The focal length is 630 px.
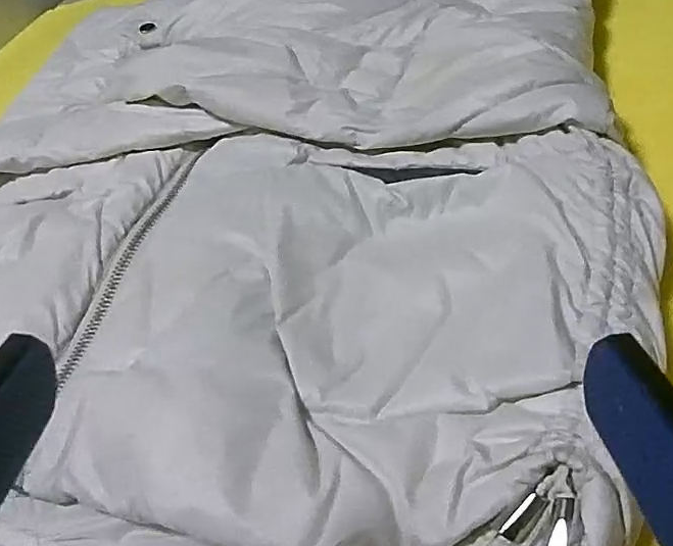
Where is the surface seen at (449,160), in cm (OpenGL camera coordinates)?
(5.5, 5.3, -29.6)

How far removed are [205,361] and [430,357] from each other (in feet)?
0.302

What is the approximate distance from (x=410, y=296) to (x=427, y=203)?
0.055 metres

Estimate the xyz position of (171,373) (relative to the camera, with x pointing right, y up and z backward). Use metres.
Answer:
(-0.069, -0.044, -0.257)

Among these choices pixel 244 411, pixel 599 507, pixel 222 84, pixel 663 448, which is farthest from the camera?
pixel 222 84

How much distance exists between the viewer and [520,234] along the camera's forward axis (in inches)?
9.59

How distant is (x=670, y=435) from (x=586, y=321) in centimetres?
13.0

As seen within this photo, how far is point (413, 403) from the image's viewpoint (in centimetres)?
21.5

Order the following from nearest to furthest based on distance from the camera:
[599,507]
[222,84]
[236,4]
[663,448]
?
[663,448] → [599,507] → [222,84] → [236,4]

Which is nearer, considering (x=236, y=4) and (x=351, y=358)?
(x=351, y=358)

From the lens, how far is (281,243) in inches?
11.39

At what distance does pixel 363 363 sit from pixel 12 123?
38.1 centimetres

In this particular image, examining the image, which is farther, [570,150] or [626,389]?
[570,150]

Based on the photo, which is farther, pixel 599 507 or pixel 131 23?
pixel 131 23

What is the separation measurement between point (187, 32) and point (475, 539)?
1.404 ft

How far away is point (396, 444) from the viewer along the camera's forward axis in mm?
205

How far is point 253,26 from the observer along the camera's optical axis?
1.407 feet

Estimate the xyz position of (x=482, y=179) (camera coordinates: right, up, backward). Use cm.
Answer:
(6.6, 4.1, -27.5)

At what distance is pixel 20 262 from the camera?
35.1cm

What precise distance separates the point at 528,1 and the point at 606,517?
12.34 inches

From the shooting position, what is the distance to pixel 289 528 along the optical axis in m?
0.192

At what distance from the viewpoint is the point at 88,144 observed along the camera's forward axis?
1.358ft

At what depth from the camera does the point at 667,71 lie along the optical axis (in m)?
0.334
